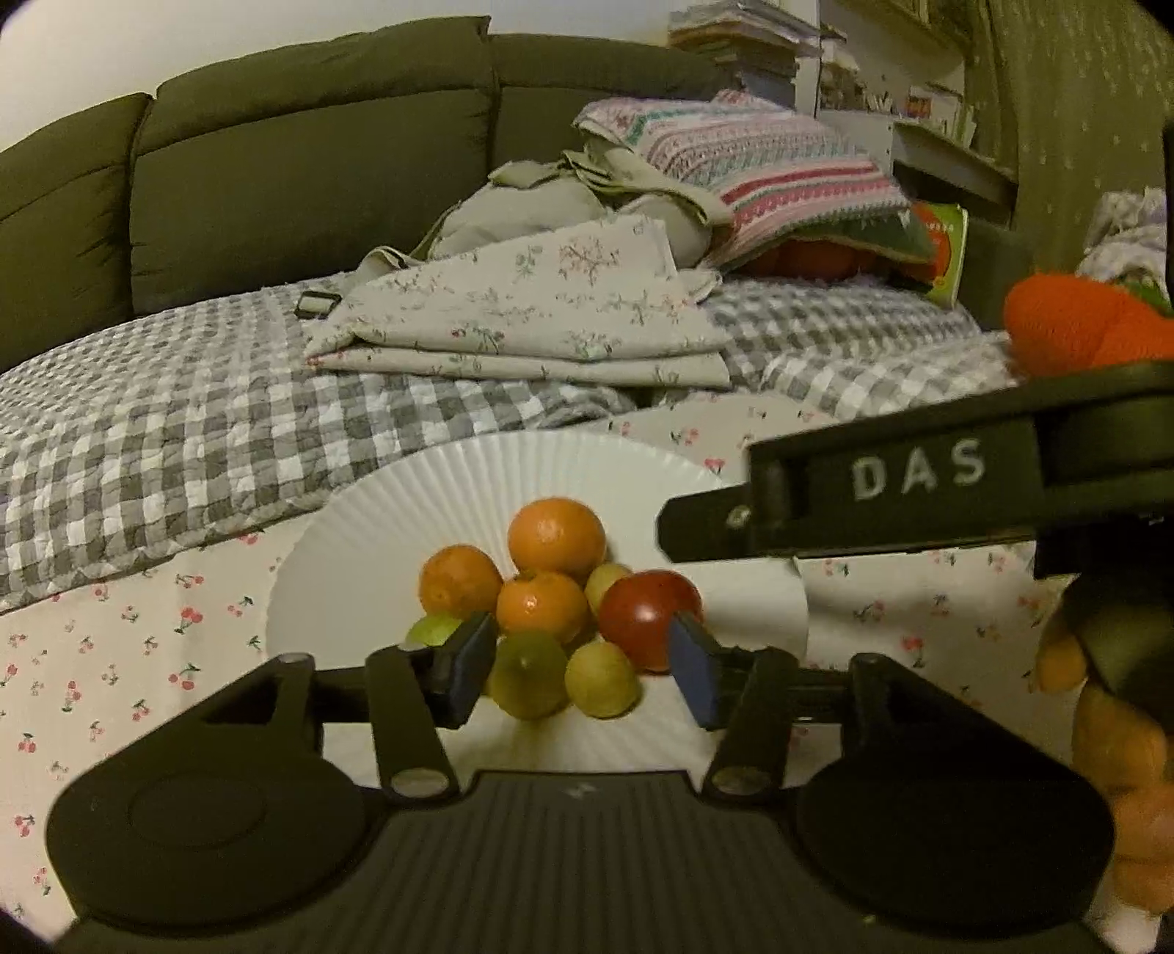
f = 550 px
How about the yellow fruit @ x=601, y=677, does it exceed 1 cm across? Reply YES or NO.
YES
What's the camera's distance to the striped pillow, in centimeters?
48.8
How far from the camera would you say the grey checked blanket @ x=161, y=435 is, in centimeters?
27.0
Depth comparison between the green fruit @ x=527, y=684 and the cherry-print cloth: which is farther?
cherry-print cloth
